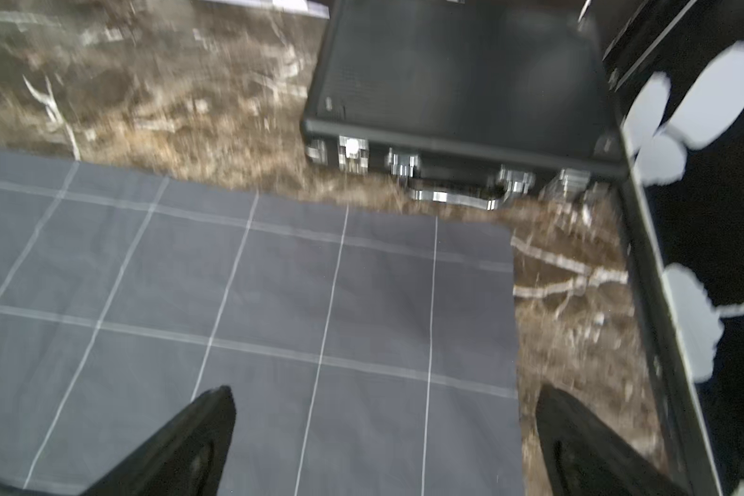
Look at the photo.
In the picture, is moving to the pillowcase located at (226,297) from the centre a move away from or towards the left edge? Towards
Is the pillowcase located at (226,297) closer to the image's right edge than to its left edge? No
